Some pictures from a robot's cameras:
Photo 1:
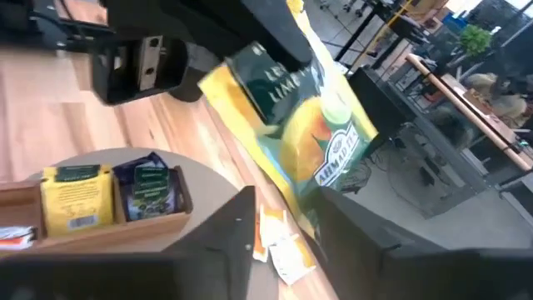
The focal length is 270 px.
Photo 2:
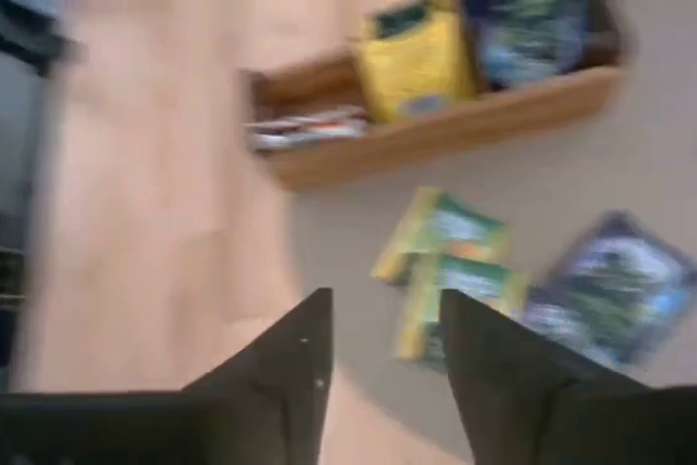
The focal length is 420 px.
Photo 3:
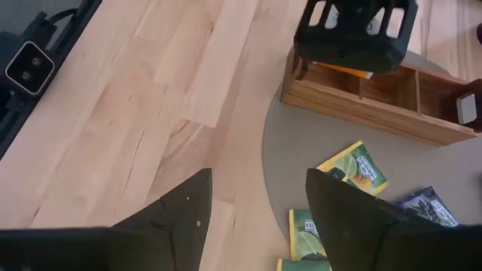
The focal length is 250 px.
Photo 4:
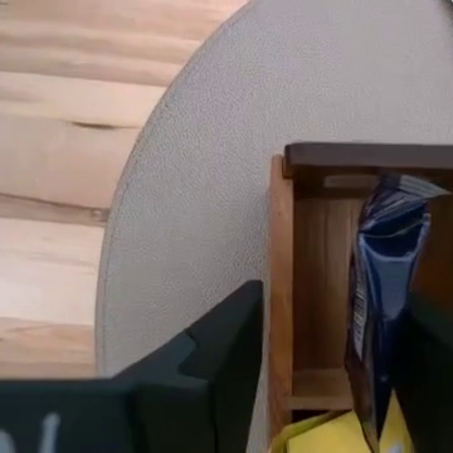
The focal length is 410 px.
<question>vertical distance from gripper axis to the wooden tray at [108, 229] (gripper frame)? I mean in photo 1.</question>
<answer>down: 135 mm</answer>
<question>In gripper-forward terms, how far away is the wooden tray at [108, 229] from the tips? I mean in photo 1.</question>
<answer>160 mm</answer>
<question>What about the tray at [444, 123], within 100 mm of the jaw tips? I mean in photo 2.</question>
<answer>nope</answer>
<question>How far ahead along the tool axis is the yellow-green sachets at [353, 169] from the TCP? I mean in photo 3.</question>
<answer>171 mm</answer>
